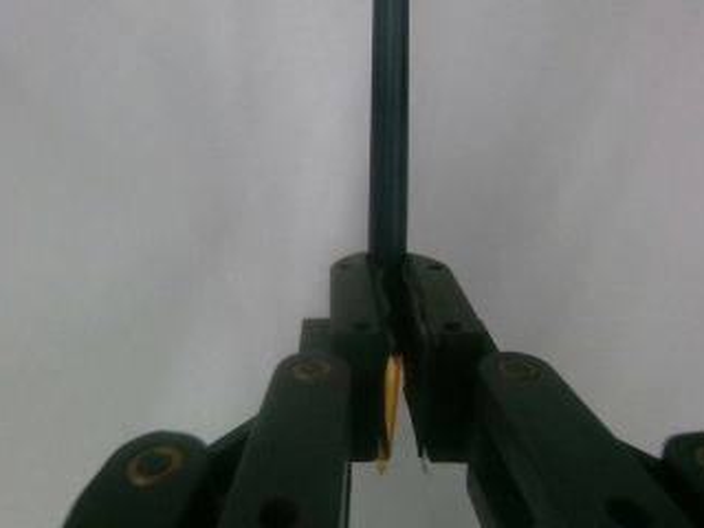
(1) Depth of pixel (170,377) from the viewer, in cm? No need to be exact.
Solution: approx. 15 cm
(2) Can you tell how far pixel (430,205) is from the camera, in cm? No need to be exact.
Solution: approx. 16 cm
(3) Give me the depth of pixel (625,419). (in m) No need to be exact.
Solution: approx. 0.18 m
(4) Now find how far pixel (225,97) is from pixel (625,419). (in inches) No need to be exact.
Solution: approx. 7 in
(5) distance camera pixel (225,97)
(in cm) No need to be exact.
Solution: approx. 15 cm
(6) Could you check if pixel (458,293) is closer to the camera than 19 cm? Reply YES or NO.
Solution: YES
